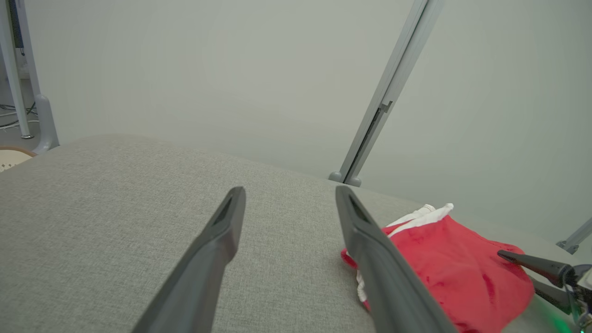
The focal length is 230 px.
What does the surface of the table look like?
Grey with fine speckles
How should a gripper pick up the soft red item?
Pinch a raised fold and lift gently
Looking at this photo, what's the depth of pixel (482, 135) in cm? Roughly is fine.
About 69 cm from the camera.
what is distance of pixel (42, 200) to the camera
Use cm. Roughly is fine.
The depth is 22 cm.
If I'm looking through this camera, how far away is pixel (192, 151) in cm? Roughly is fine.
I'd say 40 cm.
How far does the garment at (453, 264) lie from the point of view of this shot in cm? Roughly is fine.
The garment at (453, 264) sits about 25 cm away.
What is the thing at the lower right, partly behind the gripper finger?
A crumpled piece of fabric
